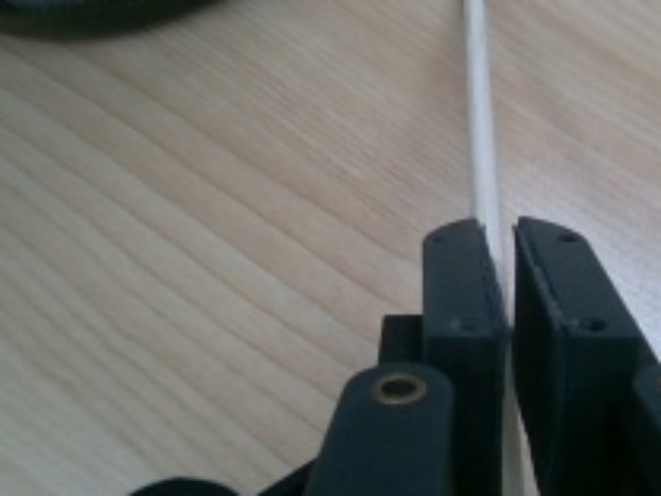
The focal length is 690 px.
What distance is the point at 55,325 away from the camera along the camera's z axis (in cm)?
20.0

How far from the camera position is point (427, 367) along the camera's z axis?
0.250 feet

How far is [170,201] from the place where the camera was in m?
0.20

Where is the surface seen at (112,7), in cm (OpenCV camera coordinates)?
(-6.5, -7.3, 22.1)

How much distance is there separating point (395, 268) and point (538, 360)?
0.10 meters

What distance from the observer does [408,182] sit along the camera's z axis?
18.7 centimetres

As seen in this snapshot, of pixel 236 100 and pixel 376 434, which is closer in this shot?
pixel 376 434

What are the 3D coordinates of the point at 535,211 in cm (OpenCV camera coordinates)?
(5.4, -1.0, 17.5)

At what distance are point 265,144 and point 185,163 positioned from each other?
0.078ft

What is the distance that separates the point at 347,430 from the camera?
0.220 ft

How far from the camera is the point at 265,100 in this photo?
8.17 inches

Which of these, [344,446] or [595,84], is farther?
[595,84]

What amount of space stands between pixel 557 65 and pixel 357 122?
5.9 cm

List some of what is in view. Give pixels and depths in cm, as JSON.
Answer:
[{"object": "thin pale wooden stick", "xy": [478, 96], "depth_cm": 17.4}]

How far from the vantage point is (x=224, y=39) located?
0.22 meters

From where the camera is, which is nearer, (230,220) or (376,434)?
(376,434)

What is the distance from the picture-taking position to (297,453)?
17.2cm
